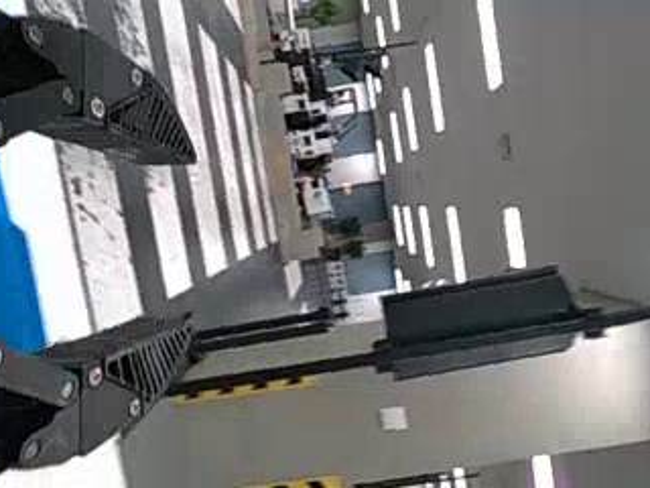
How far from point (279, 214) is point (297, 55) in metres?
3.416

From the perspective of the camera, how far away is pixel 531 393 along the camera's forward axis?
2.328 meters

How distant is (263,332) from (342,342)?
0.555 meters

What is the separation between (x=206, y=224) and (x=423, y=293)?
2166 mm

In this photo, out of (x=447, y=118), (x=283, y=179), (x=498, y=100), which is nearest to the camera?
(x=498, y=100)

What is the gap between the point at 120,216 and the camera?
2159 millimetres

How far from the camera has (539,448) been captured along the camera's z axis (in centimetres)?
233.7

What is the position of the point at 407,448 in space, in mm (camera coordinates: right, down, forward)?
(448, 1111, 2367)

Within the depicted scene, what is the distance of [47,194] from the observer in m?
0.509

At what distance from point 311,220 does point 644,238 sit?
303.32 inches

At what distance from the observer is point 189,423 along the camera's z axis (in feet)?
7.873

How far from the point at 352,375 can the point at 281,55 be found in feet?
20.698

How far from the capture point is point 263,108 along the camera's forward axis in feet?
22.167

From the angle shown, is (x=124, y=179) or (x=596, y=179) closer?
(x=124, y=179)

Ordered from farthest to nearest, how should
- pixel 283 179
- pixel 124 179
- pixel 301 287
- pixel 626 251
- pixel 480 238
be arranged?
pixel 301 287
pixel 283 179
pixel 480 238
pixel 626 251
pixel 124 179

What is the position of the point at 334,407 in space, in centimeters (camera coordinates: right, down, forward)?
(5.1, 88.4, 237.1)

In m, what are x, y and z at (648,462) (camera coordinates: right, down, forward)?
(2.008, 1.356, 2.634)

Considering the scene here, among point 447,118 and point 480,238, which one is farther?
point 447,118

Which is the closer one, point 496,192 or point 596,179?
point 596,179

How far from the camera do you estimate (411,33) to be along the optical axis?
738.8 cm

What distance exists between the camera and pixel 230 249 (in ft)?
13.025

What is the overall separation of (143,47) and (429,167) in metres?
6.057

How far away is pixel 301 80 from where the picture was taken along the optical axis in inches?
353.82
